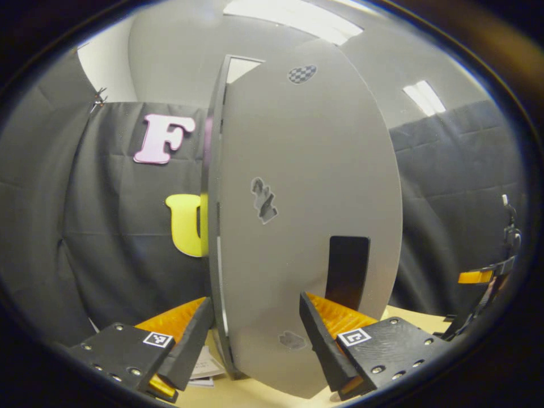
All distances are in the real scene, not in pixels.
* **distance between the spot at pixel x=398, y=149 and the spot at pixel x=129, y=110:** 1.810 metres
* **depth of the spot at pixel x=165, y=261:** 0.698 metres
* **depth reading for the spot at pixel x=398, y=149:** 1.093 metres
* **extra depth of the spot at pixel x=129, y=110 over the spot at pixel x=236, y=97:** 0.334 metres
* **farther target (the spot at pixel x=205, y=81, the spot at pixel x=142, y=303):** the spot at pixel x=205, y=81
* **the spot at pixel x=224, y=98 depth value:** 0.322 metres
